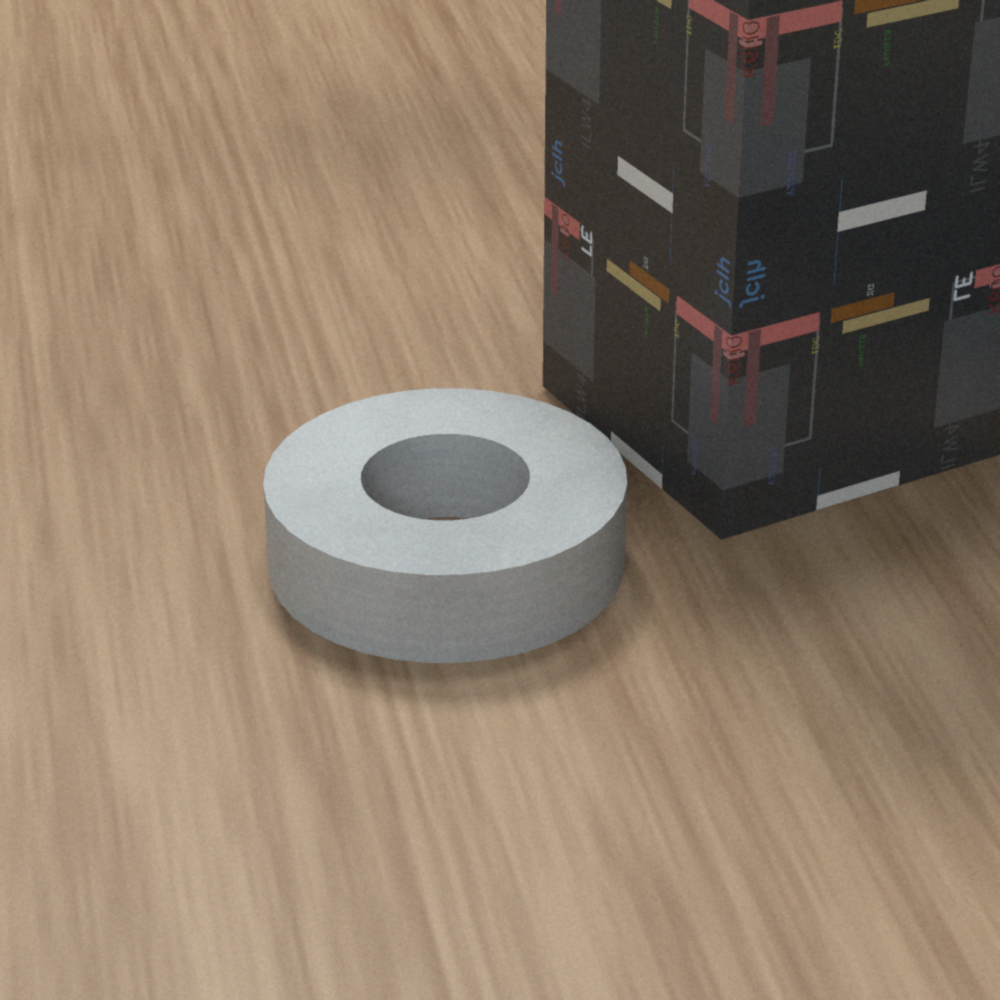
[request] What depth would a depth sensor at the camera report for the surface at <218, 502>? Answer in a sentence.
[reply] It's roughly 50.4 cm from the lens.
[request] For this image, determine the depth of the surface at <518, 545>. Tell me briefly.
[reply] Around 45.5 cm.
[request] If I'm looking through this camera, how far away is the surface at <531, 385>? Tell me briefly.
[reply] Close to 54.5 cm.
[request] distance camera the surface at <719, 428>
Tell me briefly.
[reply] Roughly 48.0 cm from the viewpoint.
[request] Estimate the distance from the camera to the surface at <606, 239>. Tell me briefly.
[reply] 50.1 cm from the camera.
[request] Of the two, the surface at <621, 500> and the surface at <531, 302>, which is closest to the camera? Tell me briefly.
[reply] Looks like the surface at <621, 500>.
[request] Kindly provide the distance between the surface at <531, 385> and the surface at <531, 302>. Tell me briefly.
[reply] Looks like 4.0 cm.
